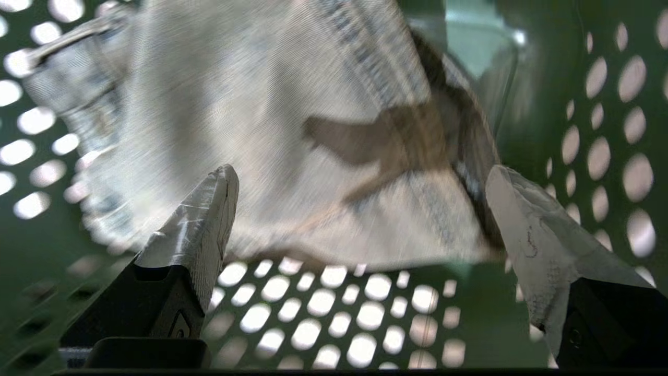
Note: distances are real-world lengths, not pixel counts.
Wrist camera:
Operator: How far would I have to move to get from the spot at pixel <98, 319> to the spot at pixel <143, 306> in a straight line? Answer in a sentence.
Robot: A straight line from the spot at pixel <98, 319> to the spot at pixel <143, 306> would be 0.3 inches long.
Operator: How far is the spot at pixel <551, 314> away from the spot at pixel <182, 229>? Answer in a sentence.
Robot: A string stretched from the spot at pixel <551, 314> to the spot at pixel <182, 229> would measure 3.9 inches.
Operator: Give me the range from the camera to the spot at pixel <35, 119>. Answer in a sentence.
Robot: In this image, the depth of the spot at pixel <35, 119> is roughly 8.9 inches.
